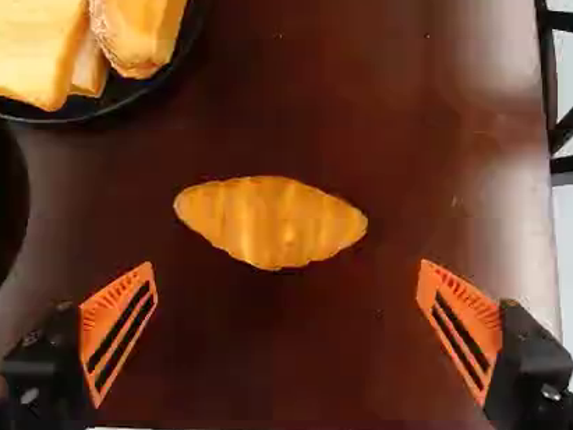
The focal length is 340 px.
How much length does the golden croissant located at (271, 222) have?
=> 119 mm
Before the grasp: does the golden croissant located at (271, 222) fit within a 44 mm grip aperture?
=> No
